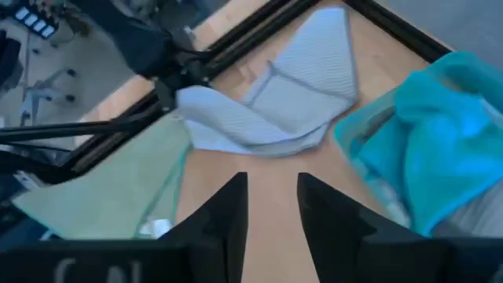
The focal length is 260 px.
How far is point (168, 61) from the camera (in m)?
0.468
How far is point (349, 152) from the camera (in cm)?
33.8
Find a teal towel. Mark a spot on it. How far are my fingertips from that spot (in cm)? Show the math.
Where the fingertips would meet: at (274, 184), depth ≈ 10.9 cm
Teal towel: at (434, 150), depth ≈ 27.8 cm
Forward = object depth - fingertip depth = 27.8 - 10.9 = 16.9 cm
Right of the fingertips ≈ 19.2 cm
Down from the fingertips ≈ -0.8 cm
Straight-line distance = sqrt(forward^2 + right^2 + down^2) = sqrt(16.9^2 + 19.2^2 + (-0.8)^2) = 25.6 cm
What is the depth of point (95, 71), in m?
2.451
